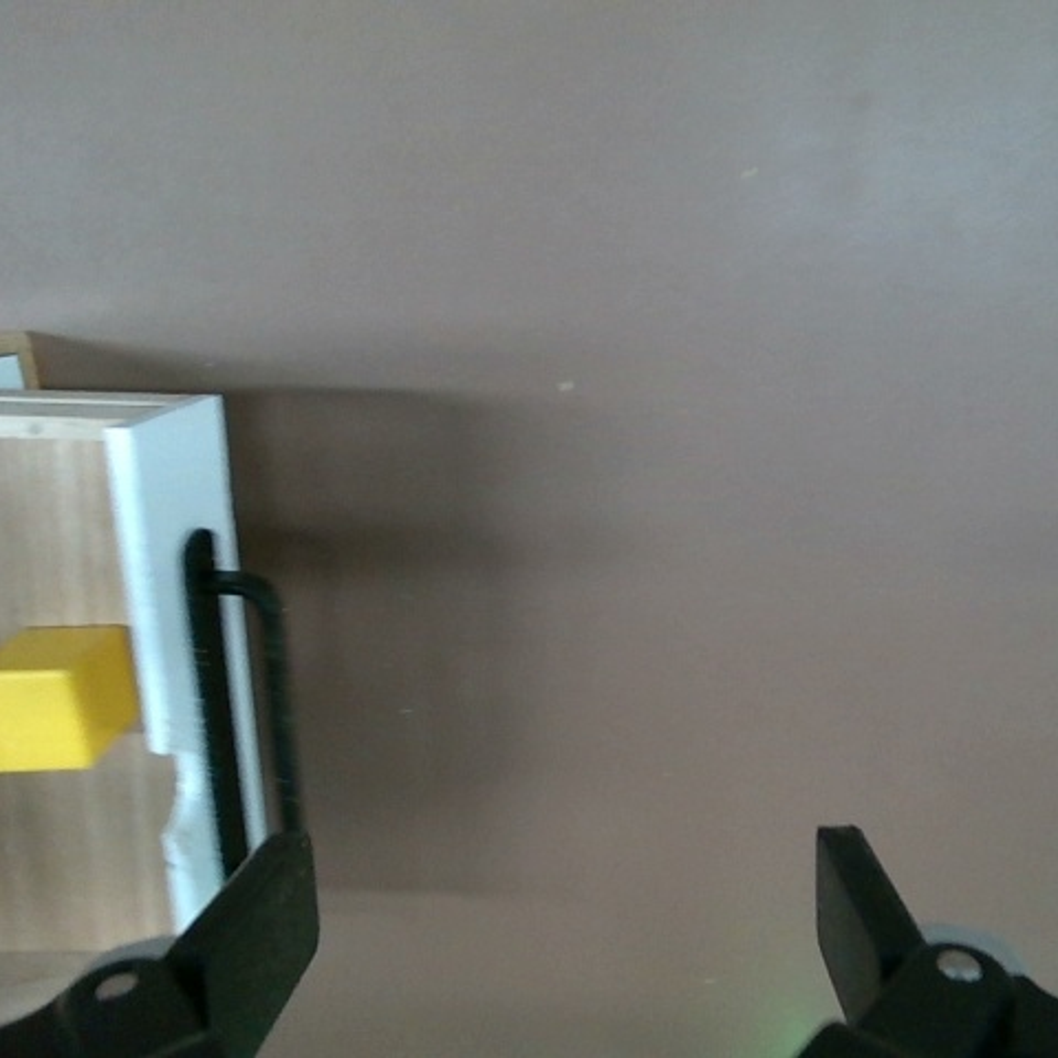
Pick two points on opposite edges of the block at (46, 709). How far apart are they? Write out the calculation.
Real span ≈ 6.9 cm
Edges: (42, 626), (50, 770)
Span in pixels = √((50 - 42)² + (770 - 626)²) = 144 px
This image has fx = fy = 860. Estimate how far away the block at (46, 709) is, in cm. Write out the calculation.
Depth = focal length · real span / span in pixels = 860 · 6.9 / 144 = 41.2 cm
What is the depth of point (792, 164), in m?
0.455
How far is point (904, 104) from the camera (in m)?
0.444
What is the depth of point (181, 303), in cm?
48.7
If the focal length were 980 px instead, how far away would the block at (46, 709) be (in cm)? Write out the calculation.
Depth = focal length · real span / span in pixels = 980 · 6.9 / 144 = 47.0 cm
